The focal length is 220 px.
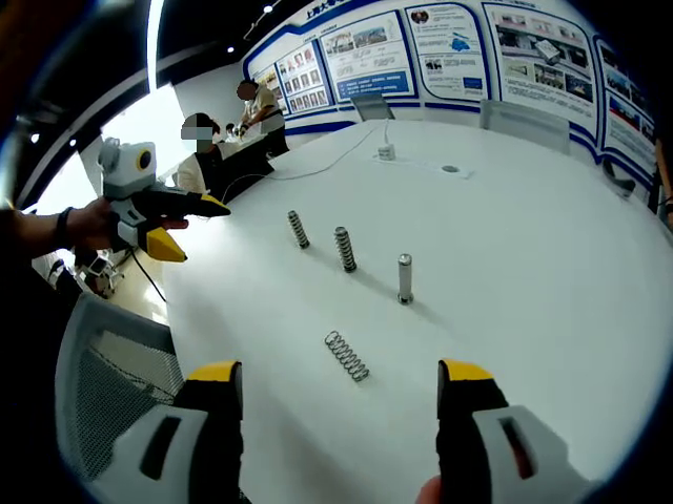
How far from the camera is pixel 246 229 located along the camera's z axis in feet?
1.345

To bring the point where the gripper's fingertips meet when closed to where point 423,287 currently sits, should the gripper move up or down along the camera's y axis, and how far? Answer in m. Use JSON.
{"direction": "up", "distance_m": 0.033}

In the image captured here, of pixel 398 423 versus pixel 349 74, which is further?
pixel 349 74

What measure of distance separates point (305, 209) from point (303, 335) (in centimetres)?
26.0

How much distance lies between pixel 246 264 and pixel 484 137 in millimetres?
857

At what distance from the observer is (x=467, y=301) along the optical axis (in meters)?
0.194

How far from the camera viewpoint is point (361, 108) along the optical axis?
1601 millimetres

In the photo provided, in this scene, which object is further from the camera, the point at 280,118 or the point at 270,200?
the point at 280,118

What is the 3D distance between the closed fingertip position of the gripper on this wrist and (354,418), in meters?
0.066

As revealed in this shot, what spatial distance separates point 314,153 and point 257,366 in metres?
0.695

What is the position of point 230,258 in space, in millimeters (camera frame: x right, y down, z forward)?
(-188, -2, 346)

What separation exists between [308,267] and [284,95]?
390.7cm

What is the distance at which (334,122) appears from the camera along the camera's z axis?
266.0cm

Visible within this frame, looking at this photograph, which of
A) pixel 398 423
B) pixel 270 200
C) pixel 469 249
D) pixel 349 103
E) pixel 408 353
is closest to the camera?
pixel 398 423

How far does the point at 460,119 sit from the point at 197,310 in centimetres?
230.9

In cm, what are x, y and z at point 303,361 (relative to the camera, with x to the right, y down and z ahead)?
(-3.5, 9.5, 19.0)

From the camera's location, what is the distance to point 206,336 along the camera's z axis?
0.765 ft

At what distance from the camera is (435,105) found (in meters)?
1.616

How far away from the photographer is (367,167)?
1.630ft

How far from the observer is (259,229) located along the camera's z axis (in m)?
0.394

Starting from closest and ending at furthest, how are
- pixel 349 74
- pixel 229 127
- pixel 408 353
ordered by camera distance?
pixel 408 353, pixel 349 74, pixel 229 127

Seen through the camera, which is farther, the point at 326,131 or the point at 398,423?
the point at 326,131

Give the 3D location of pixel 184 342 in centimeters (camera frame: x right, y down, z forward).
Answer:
(-21.2, 11.2, 23.1)

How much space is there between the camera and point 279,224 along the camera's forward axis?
1.272ft

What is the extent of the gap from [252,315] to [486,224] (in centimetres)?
33.7

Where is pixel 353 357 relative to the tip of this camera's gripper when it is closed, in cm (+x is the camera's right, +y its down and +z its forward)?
(0.7, 2.3, 5.4)

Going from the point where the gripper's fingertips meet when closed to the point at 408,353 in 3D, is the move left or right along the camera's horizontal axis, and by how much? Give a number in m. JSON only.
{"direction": "right", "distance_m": 0.055}
